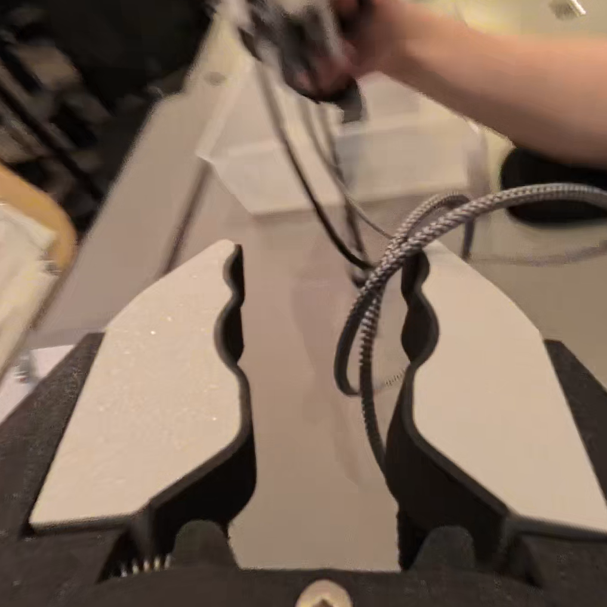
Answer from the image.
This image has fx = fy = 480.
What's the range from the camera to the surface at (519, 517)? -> about 6.2 cm
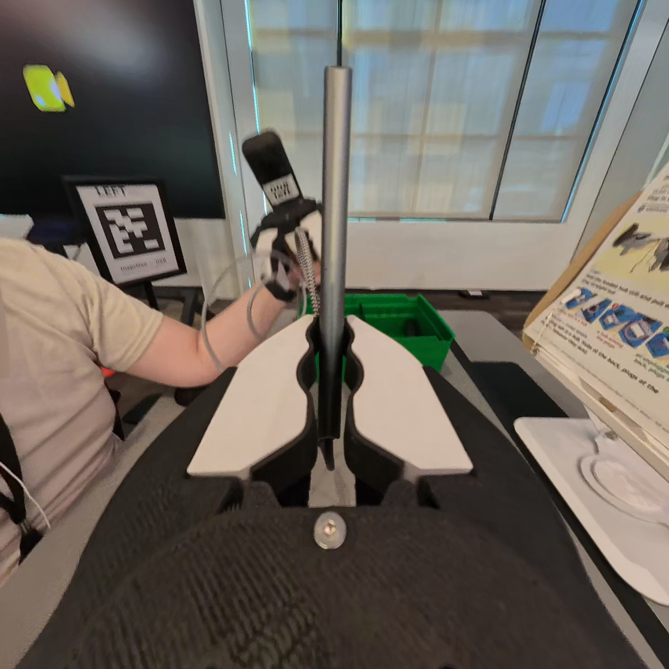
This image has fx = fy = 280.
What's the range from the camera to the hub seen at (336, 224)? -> about 10.1 cm
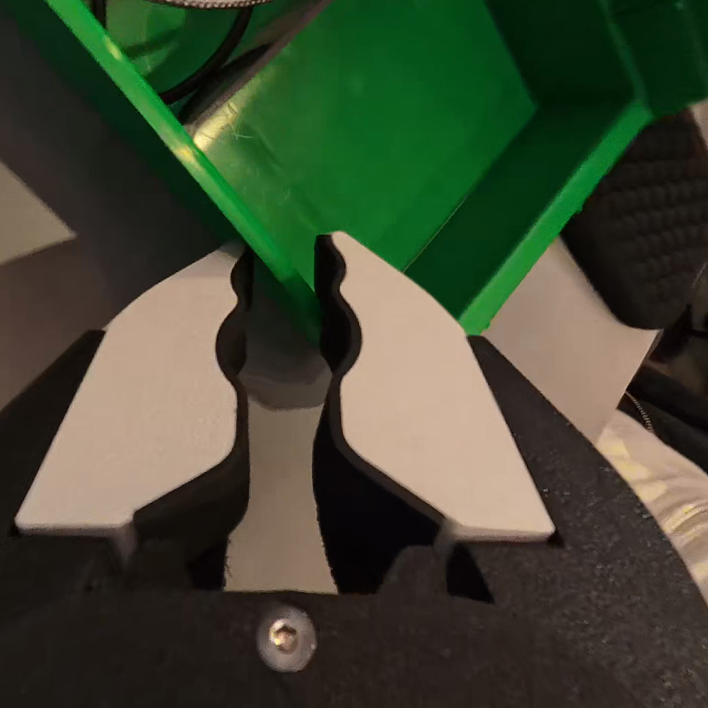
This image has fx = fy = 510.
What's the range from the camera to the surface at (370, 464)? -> about 7.4 cm
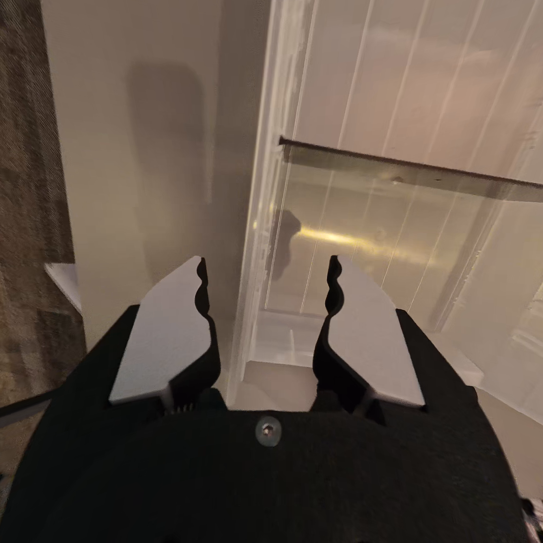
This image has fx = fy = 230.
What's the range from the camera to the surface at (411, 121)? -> about 16.7 cm
